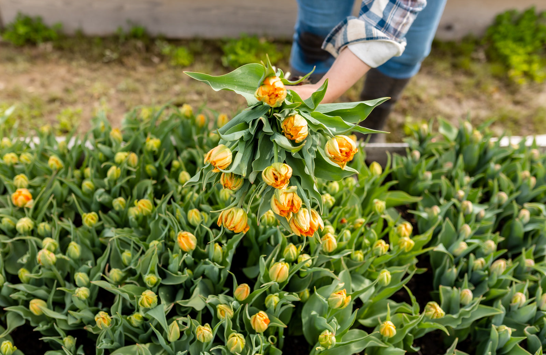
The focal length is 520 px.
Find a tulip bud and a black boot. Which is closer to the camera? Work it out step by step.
Tulip bud: pixel (341, 150), depth ≈ 88.8 cm
Black boot: pixel (385, 108), depth ≈ 185.5 cm
Depths: 88.8 < 185.5
Answer: tulip bud
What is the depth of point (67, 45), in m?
2.558
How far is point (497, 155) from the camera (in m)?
1.536
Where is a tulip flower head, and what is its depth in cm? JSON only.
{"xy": [305, 222], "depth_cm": 90.0}
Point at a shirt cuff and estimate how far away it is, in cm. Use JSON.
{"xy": [376, 51], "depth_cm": 118.1}
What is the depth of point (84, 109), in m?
2.245
